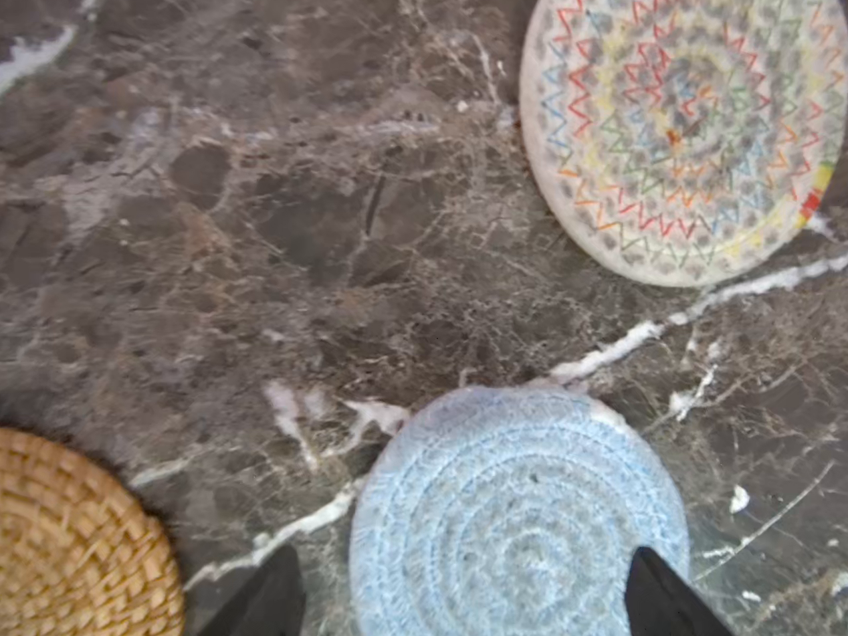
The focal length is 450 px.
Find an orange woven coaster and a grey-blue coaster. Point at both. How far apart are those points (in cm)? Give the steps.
Orange woven coaster: pixel (12, 596), depth ≈ 12.5 cm
Grey-blue coaster: pixel (515, 495), depth ≈ 13.7 cm
Offset across the image ≈ 14.4 cm
Depth offset = 13.7 - 12.5 = 1.2 cm
Distance = √(offset across the image² + depth offset²) = √(14.4² + 1.2²) = 14.4 cm
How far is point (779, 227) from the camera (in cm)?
13.9
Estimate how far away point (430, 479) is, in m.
0.133
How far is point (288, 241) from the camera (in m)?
0.131
